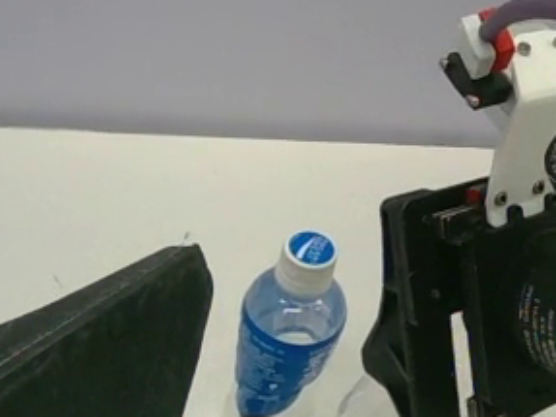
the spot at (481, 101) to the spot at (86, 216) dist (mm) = 523
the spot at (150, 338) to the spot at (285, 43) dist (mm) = 692
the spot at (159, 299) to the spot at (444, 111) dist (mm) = 764
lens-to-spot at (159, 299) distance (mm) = 136
